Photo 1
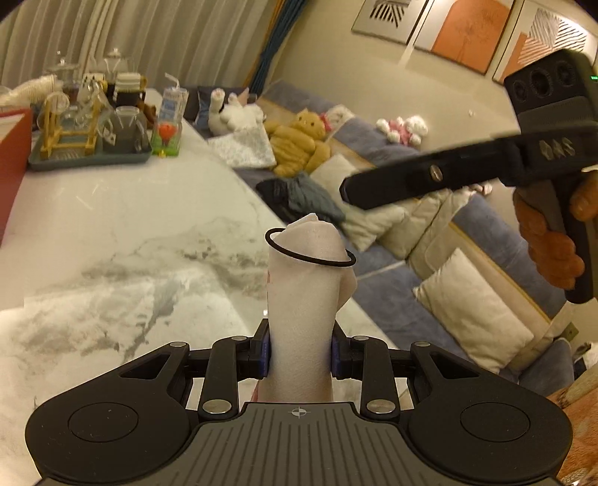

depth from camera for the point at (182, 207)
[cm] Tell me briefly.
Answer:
38.3 cm.
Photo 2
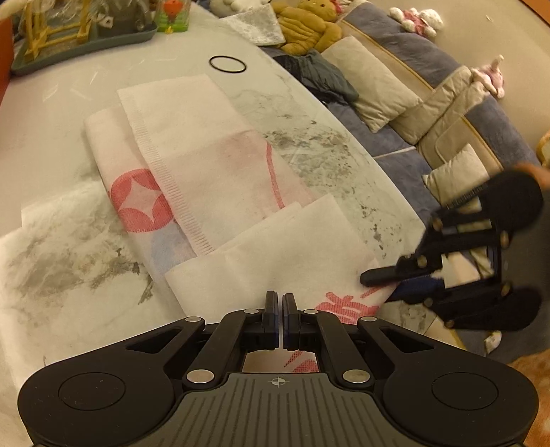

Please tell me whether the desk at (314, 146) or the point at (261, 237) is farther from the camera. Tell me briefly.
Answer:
the desk at (314, 146)
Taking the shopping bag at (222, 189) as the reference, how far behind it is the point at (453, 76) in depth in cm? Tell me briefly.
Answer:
Roughly 67.5 cm farther from the camera.
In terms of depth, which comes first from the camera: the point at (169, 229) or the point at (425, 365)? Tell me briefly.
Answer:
That would be the point at (425, 365).
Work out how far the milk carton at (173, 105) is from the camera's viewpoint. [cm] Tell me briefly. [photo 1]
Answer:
About 53.9 cm from the camera.
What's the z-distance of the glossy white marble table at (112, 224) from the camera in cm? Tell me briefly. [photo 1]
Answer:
The glossy white marble table at (112, 224) sits about 29.6 cm away.
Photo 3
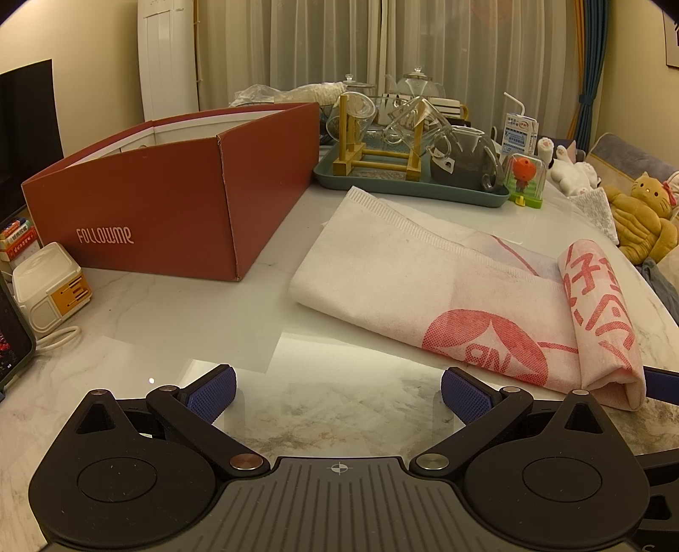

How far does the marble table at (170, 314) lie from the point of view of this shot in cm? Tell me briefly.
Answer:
Maybe 19.0 cm.
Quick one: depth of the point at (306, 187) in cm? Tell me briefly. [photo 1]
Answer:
123.1 cm, roughly.
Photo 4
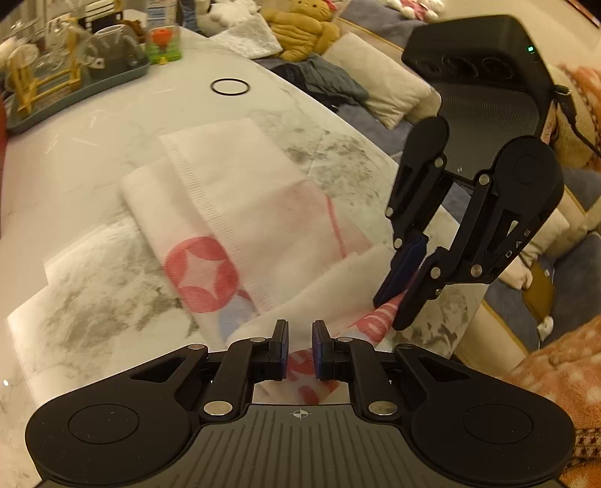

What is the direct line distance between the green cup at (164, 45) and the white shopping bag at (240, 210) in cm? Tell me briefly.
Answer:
Somewhere around 38.8 cm.
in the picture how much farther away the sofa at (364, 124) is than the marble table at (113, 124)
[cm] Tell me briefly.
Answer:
The sofa at (364, 124) is farther by 72.1 cm.
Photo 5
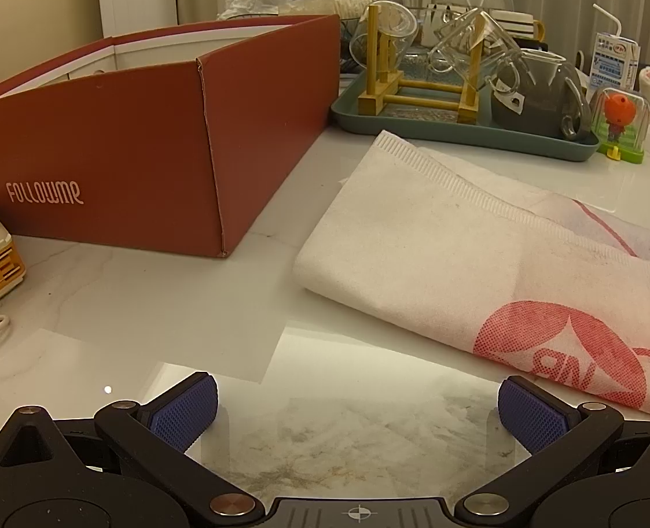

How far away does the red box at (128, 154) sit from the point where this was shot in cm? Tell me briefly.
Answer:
About 19.5 cm from the camera.
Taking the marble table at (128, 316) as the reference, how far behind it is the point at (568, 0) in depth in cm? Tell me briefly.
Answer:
About 189.4 cm.
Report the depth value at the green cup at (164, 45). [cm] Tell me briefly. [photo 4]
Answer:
It's 32.7 cm away.
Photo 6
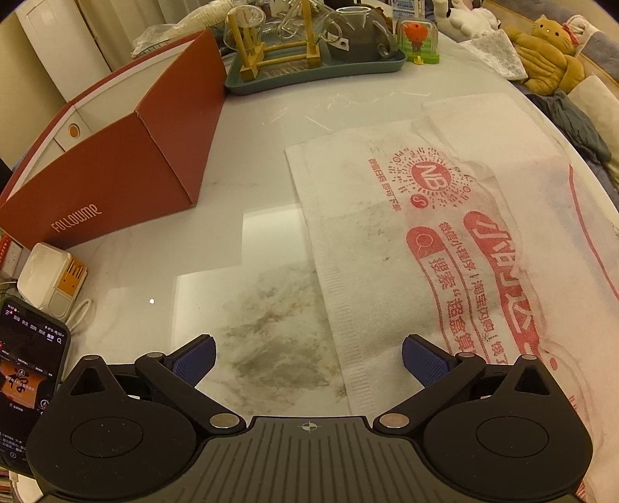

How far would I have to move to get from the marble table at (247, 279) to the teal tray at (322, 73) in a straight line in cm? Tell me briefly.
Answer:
roughly 28.5 cm
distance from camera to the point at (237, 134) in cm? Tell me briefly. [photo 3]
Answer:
Roughly 17.3 cm.
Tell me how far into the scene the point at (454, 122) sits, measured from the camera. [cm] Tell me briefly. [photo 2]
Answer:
93.4 cm.
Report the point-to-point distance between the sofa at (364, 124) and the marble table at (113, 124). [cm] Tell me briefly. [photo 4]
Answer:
About 92.7 cm.
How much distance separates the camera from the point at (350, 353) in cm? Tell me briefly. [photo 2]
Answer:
6.7 cm or so.
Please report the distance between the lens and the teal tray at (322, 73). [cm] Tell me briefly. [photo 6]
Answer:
It's roughly 30.8 cm from the lens.
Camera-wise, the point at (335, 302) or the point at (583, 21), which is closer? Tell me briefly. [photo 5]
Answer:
The closer one is the point at (335, 302).
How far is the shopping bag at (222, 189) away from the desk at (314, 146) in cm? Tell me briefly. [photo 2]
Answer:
Estimated: 13.1 cm.
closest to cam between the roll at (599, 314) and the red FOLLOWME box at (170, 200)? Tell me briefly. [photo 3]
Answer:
It's the roll.
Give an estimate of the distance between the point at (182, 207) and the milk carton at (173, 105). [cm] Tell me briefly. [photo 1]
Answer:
Close to 34.9 cm.
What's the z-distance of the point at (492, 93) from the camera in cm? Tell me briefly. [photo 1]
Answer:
104.3 cm.
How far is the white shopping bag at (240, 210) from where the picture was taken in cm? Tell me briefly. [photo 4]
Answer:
Roughly 21.2 cm.
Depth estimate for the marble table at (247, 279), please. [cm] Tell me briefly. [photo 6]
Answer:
That's 18.9 cm.
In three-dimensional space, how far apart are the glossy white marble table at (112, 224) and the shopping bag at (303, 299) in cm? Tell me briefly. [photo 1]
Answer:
About 30.6 cm.
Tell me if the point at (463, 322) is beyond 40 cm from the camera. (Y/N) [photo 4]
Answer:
N
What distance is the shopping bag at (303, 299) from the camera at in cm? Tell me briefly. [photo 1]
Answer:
About 11.4 cm from the camera.
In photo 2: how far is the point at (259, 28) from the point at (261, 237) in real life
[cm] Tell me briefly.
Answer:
138.0 cm
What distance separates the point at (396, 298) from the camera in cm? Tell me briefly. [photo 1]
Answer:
Roughly 104.5 cm from the viewpoint.
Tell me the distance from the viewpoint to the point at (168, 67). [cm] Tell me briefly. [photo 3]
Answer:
Its depth is about 199.0 cm.
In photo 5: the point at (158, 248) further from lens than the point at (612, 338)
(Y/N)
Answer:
Y
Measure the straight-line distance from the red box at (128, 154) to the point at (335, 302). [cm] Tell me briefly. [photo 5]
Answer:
That's roughly 12.5 cm.
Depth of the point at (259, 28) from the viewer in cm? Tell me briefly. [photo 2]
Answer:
Close to 111.1 cm.
